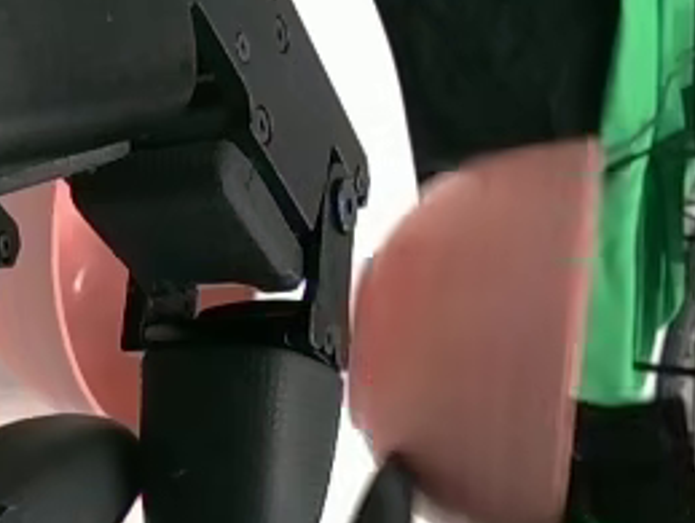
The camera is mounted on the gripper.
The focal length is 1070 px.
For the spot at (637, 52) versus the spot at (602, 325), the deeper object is the spot at (602, 325).
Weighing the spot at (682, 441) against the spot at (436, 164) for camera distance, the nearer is the spot at (682, 441).
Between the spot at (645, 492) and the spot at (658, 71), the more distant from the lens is the spot at (658, 71).
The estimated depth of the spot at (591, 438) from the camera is 0.28 meters.
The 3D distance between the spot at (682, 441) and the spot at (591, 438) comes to 0.02 meters.
